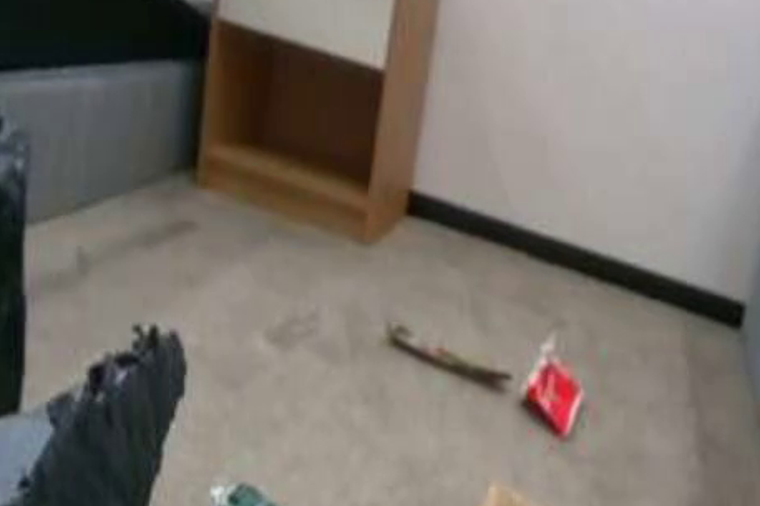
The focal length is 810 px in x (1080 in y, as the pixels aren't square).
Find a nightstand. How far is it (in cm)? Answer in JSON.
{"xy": [324, 27], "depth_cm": 162.3}
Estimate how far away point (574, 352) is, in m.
1.49
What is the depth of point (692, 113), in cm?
182.8
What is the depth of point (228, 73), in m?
1.76
